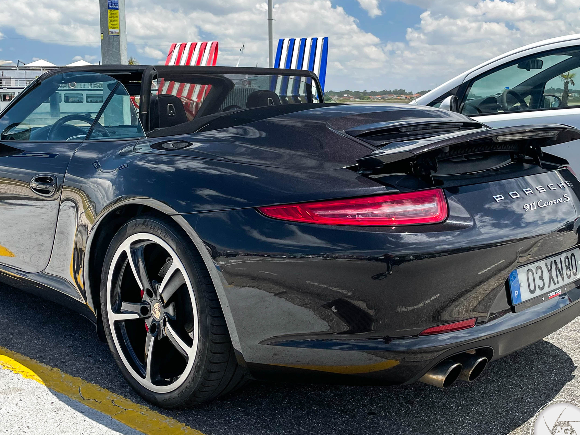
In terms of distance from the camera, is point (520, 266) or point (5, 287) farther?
point (5, 287)

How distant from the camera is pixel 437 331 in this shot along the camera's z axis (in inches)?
82.4

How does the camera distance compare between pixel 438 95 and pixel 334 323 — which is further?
pixel 438 95

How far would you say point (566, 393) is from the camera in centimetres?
271

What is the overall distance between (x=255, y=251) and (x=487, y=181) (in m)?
0.82

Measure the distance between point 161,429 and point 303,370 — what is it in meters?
0.60

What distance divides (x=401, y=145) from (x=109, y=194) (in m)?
1.14

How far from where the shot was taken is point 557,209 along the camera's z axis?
8.09 feet

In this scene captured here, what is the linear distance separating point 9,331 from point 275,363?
1.83 m

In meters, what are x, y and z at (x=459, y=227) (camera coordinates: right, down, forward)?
(0.52, 0.03, 2.10)

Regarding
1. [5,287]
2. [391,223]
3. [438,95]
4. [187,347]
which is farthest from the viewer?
[438,95]

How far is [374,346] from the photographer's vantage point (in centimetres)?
206

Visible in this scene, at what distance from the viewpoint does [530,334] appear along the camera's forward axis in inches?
91.7

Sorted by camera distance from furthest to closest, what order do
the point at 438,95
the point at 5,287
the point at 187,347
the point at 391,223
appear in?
the point at 438,95
the point at 5,287
the point at 187,347
the point at 391,223

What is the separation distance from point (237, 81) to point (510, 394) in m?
1.84

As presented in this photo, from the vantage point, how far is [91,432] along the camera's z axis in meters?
2.35

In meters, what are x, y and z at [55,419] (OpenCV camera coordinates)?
(-0.85, 0.73, 2.44)

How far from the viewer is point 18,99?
141 inches

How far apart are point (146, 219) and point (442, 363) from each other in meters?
1.14

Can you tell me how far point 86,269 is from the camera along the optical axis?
2770 mm

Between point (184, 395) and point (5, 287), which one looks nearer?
point (184, 395)

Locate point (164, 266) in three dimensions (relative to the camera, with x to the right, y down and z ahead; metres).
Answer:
(-0.47, 0.18, 2.51)

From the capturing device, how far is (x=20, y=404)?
8.36 feet
